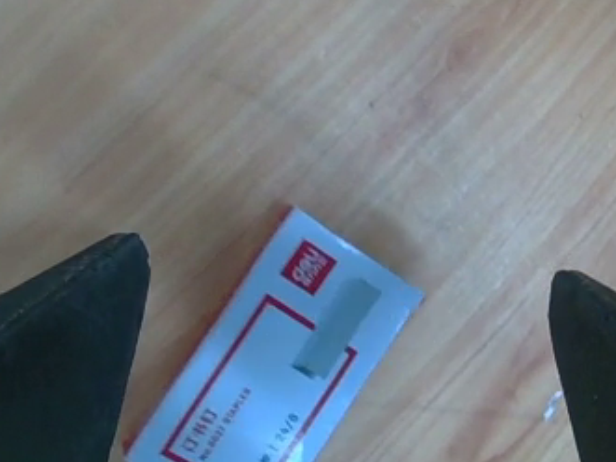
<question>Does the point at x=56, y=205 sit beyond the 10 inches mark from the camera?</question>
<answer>No.</answer>
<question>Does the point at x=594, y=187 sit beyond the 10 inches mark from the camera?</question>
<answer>No.</answer>
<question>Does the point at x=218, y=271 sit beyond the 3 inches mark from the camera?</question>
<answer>Yes.</answer>
